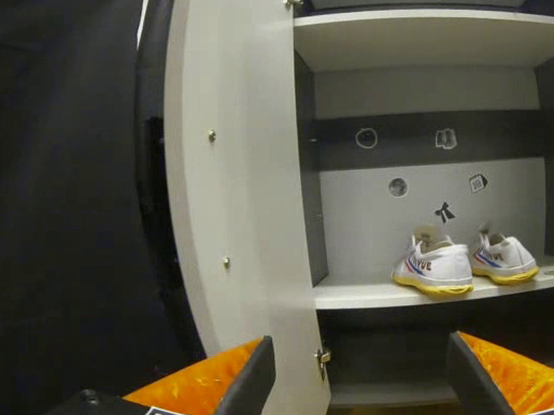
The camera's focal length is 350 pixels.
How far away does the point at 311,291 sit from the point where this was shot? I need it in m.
It's roughly 0.46 m from the lens.
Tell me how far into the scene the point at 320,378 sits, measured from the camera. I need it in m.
Roughly 0.44 m.
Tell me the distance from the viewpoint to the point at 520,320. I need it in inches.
About 22 in.
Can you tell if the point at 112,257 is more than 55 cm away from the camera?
yes
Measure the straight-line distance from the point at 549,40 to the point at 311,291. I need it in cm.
62 cm
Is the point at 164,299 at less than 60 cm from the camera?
no
